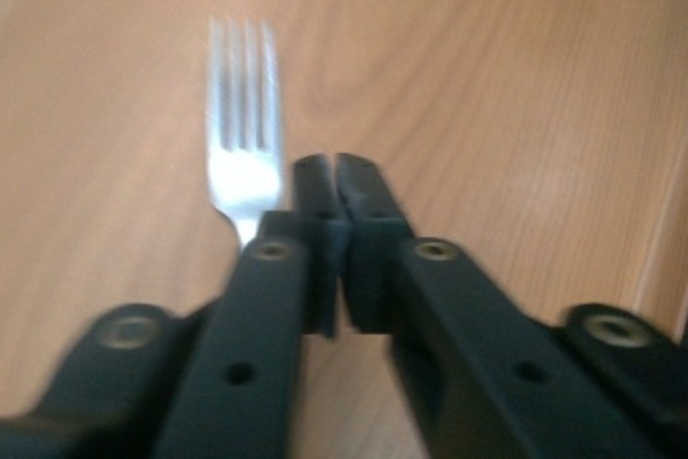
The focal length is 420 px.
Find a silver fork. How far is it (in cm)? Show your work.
Position in the image: (243, 123)
Opposite edges: (207, 134), (281, 134)
Size in the image = 281 - 207 = 74 px
True size ≈ 2.5 cm
Depth = focal length · true size / size in the image = 420 · 2.5 / 74 = 14.2 cm
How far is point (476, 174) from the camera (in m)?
0.149
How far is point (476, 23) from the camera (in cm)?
16.0
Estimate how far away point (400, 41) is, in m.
0.153
